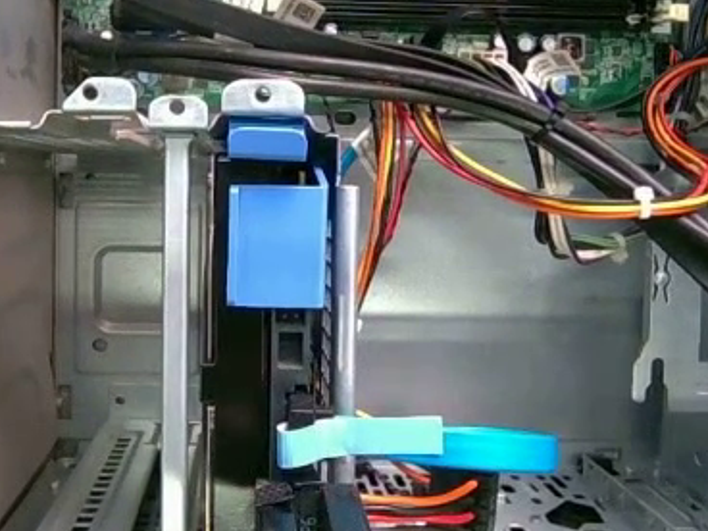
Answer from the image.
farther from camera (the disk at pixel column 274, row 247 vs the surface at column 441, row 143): surface at column 441, row 143
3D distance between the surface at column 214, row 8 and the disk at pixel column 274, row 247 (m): 0.100
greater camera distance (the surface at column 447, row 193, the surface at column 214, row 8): surface at column 447, row 193
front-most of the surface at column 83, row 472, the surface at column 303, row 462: surface at column 303, row 462
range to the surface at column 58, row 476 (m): 0.285
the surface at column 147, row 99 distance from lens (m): 0.291
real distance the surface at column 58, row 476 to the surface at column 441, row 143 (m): 0.189
